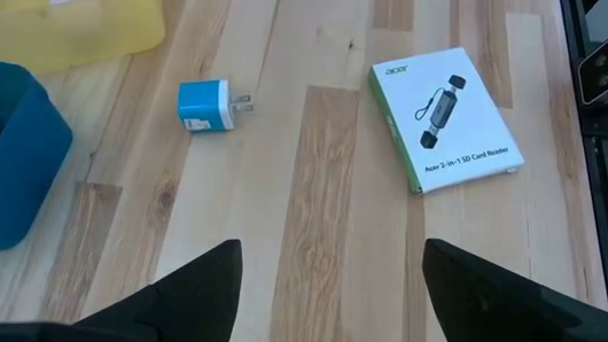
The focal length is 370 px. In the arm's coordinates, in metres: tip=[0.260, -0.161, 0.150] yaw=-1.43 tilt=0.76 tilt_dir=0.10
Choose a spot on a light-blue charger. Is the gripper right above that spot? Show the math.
Light-blue charger: pixel (205, 106)
Spot straight below the gripper: (307, 313)
Gap right in the picture: about -0.078 m
Gap up in the picture: about 0.147 m
Picture right, in the arm's axes = (cos(yaw), sin(yaw)) = (cos(-1.43), sin(-1.43)) = (0.140, -0.990)
Picture up, in the arm's axes = (-sin(yaw), cos(yaw)) = (0.990, 0.140)
Move = gap right * picture right + gap up * picture up = -0.078 * (0.140, -0.990) + 0.147 * (0.990, 0.140) = (0.135, 0.098) m
New position = tip + move = (0.260, -0.161) + (0.135, 0.098) = (0.395, -0.063) m
Length of the move = sqrt(0.135^2 + 0.098^2) = 0.167 m
Lined up (within 0.02 m)? 0.167 >= 0.02, so no
